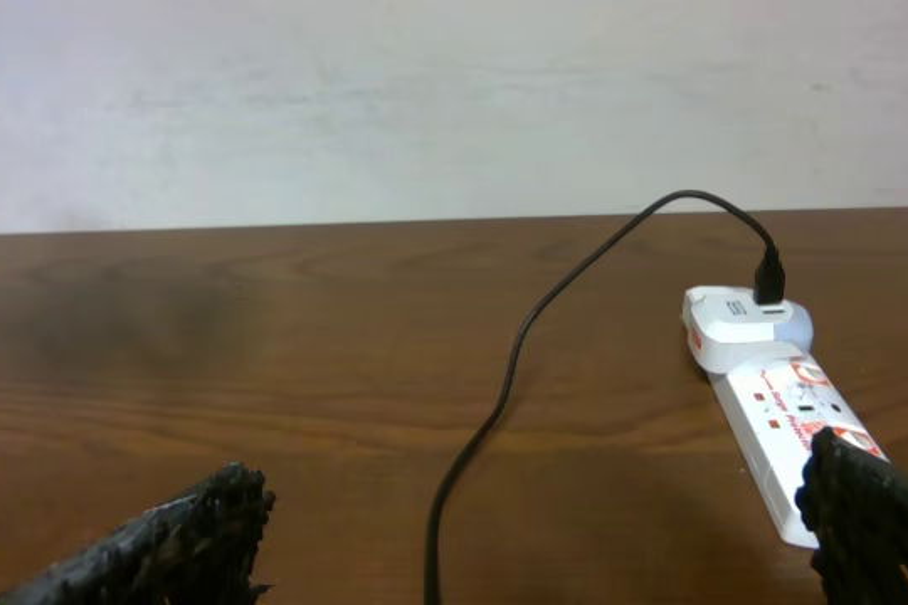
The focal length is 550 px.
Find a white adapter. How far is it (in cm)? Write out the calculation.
Location: (750, 338)
Endpoints: (732, 428), (829, 381)
Span in the image = √((829 − 732)² + (428 − 381)²) = 108 px
Real span ≈ 6.7 cm
Distance = focal length × real span ÷ span in the image = 550 × 6.7 ÷ 108 = 34.1 cm
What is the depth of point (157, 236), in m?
0.628
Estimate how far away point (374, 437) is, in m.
0.338
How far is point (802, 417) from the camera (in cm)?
30.1
